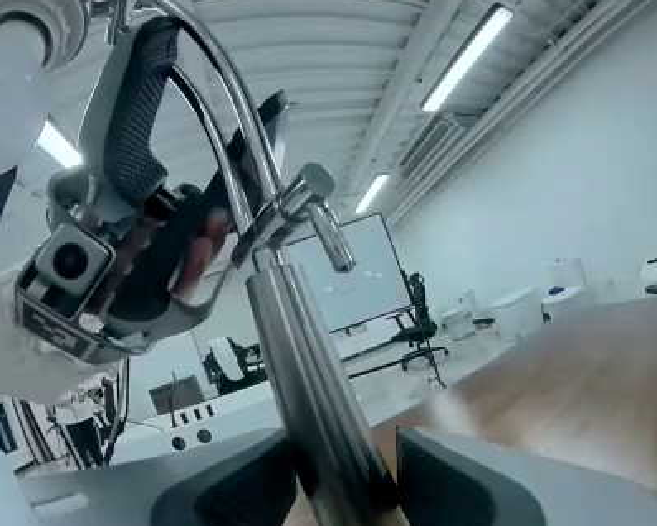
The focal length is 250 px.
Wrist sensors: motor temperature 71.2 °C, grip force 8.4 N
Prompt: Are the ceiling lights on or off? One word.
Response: On

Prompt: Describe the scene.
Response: A shiny metal post with thinner curved rods stands between dark gripper pads, with a second hand-held gripper carrying a small camera at the left. Behind it is a white room with a large whiteboard or screen, office chairs and a wooden surface. Long strip lights hang from the ribbed ceiling.

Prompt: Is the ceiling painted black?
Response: No, the ceiling is pale.

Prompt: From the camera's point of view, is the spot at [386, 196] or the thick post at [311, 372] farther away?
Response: spot at [386, 196]

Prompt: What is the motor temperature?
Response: 71.2 °C

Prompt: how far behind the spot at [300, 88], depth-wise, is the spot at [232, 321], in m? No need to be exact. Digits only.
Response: 2.4

